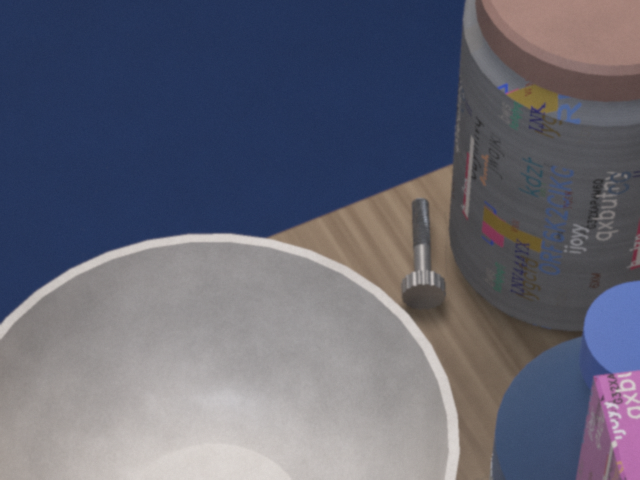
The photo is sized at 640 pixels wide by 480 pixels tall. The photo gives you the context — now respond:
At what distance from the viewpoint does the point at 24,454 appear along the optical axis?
2.122ft

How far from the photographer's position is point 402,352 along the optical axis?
64.3 cm

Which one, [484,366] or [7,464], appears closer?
[7,464]

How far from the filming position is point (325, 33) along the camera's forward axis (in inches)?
74.04

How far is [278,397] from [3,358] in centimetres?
8.9

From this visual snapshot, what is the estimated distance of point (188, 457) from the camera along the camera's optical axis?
26.32 inches

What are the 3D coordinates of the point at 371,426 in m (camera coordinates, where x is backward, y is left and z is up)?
(-0.656, -0.016, -0.057)

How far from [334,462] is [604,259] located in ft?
0.340

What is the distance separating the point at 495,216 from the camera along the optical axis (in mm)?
667

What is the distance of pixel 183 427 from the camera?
67.4cm

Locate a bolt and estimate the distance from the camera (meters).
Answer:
[423, 279], 0.697 meters

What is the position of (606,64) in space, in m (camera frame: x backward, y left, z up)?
(-0.602, -0.080, 0.049)

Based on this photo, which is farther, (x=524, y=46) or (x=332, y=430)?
(x=332, y=430)

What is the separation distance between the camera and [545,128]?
0.621 meters

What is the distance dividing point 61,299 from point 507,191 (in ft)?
0.453

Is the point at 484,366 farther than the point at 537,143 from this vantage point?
Yes

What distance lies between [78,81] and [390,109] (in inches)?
10.54

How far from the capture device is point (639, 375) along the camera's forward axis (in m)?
0.452
